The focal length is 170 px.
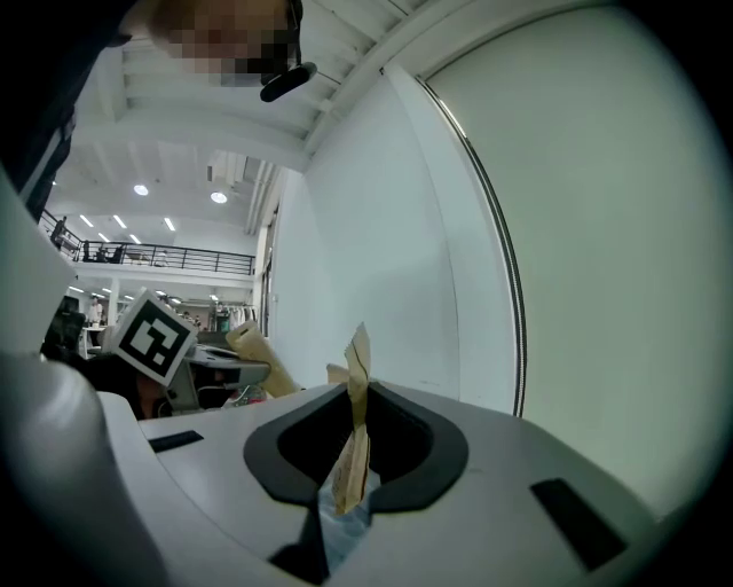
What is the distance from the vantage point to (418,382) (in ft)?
1.375

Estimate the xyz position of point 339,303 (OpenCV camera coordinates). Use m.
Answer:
(-0.119, 0.037, 0.769)

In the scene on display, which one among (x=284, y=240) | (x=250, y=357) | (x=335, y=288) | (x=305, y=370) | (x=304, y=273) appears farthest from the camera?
(x=284, y=240)

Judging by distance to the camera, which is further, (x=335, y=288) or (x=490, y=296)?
(x=335, y=288)

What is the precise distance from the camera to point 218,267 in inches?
198.96

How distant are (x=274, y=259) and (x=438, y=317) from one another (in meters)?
2.351

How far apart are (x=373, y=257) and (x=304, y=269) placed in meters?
0.741

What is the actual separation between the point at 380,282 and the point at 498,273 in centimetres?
35.7

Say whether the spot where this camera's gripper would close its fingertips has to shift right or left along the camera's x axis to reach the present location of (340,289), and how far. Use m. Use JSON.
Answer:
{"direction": "left", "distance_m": 0.107}

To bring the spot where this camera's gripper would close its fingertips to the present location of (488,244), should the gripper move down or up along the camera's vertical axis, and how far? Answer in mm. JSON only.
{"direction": "up", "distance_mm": 153}

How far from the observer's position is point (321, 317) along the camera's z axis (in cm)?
90.5

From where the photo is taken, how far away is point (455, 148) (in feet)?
1.127

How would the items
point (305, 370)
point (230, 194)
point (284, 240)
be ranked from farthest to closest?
1. point (230, 194)
2. point (284, 240)
3. point (305, 370)

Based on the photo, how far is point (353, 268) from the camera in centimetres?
70.9

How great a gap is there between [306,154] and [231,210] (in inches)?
242.07

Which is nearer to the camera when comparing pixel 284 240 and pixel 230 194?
pixel 284 240

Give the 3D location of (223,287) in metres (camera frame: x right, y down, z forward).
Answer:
(-5.210, -0.290, 5.294)

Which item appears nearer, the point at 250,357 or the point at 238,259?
the point at 250,357

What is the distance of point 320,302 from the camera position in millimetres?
928

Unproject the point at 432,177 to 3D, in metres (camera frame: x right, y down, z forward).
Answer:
(0.183, -0.327, 0.408)

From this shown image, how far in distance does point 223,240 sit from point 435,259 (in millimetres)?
7554

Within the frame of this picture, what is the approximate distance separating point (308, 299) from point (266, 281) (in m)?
4.510

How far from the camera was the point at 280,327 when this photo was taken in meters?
1.666

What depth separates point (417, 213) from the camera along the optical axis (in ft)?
1.571

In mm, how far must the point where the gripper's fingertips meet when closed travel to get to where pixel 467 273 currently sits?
330

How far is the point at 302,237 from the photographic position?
1.291 metres

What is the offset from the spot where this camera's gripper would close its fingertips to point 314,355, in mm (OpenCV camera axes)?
(-291, 298, 838)
